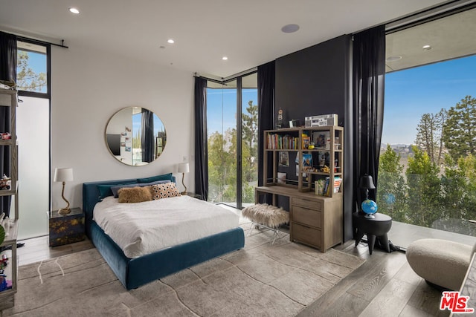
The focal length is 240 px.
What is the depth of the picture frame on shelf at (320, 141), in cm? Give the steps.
Opposite edges: (321, 131), (321, 148)
Physical size ≈ 25.0 cm
Size in the image = 148 - 131 = 17 px
Depth = focal length × physical size / size in the image = 240 × 25.0 / 17 = 352.9 cm
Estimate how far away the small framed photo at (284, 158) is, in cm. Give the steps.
Opposite edges: (284, 151), (284, 166)
Physical size ≈ 27.3 cm
Size in the image = 166 - 151 = 15 px
Depth = focal length × physical size / size in the image = 240 × 27.3 / 15 = 436.8 cm
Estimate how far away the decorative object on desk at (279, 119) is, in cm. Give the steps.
Opposite edges: (280, 108), (278, 128)
Physical size ≈ 34.1 cm
Size in the image = √((280 - 278)² + (128 - 108)²) = 20 px
Depth = focal length × physical size / size in the image = 240 × 34.1 / 20 = 409.2 cm
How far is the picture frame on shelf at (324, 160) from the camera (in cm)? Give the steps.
Opposite edges: (322, 151), (322, 167)
Physical size ≈ 23.7 cm
Size in the image = 167 - 151 = 16 px
Depth = focal length × physical size / size in the image = 240 × 23.7 / 16 = 355.5 cm
